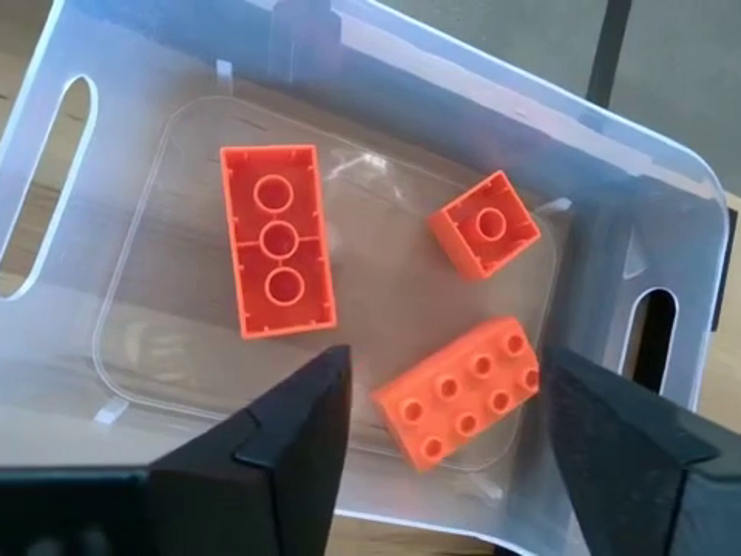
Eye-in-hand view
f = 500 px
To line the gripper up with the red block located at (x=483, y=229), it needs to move 2.2 cm right.
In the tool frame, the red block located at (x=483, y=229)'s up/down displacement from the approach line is 0.4 cm up.
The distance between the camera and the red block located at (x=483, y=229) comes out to 20.2 cm.
